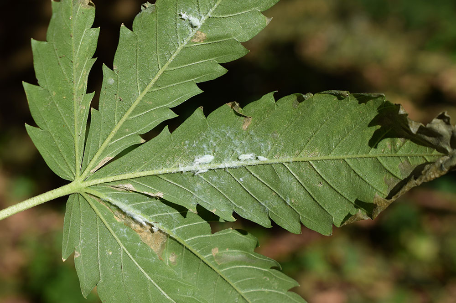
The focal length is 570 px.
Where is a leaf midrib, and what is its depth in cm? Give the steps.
Position in the image: (240, 164)
Opposite edges: (81, 183), (439, 153)
Span in the image = √((439 - 81)² + (183 - 153)²) = 359 px
Physical span ≈ 7.4 cm
Depth = focal length × physical span / span in the image = 570 × 7.4 / 359 = 11.7 cm
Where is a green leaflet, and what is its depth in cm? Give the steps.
Position in the image: (276, 161)
Opposite edges: (87, 181), (440, 156)
Span in the image = √((440 - 87)² + (181 - 156)²) = 354 px
Physical span ≈ 7.3 cm
Depth = focal length × physical span / span in the image = 570 × 7.3 / 354 = 11.8 cm
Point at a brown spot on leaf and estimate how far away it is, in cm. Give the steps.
Position in the image: (145, 233)
Opposite edges: (114, 211), (164, 246)
Span in the image = √((164 - 114)² + (246 - 211)²) = 61 px
Physical span ≈ 1.3 cm
Depth = focal length × physical span / span in the image = 570 × 1.3 / 61 = 12.1 cm
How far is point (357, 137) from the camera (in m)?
0.12
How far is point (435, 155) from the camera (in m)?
0.11
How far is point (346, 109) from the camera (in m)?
0.12
